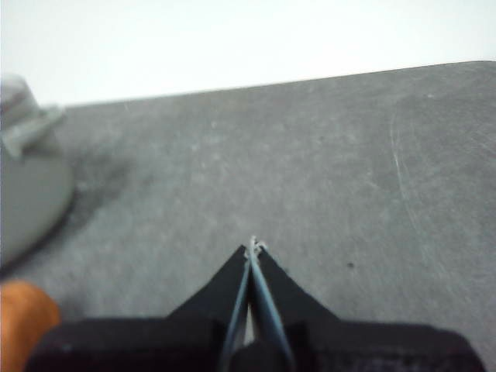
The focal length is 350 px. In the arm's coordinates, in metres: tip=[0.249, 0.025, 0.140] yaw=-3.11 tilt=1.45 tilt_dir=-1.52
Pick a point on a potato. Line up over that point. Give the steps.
Potato: pixel (24, 321)
Spot straight below the gripper: below the image
Error right in the image ≈ -0.162 m
Error up in the image ≈ 0.055 m
Image right, in the arm's axes = (cos(yaw), sin(yaw)) = (cos(-3.11), sin(-3.11)) = (-1.000, -0.032)
Image up, in the arm's axes = (-sin(yaw), cos(yaw)) = (0.032, -1.000)
Move = error right · image right + error up · image up = -0.162 · (-1.000, -0.032) + 0.055 · (0.032, -1.000) = (0.164, -0.050) m
New position = tip + move = (0.249, 0.025) + (0.164, -0.050) = (0.413, -0.025) m
Length of the move = √(0.164² + (-0.050)²) = 0.171 m
Lined up before moving (within 0.02 m)? 0.171 ≥ 0.02, so no
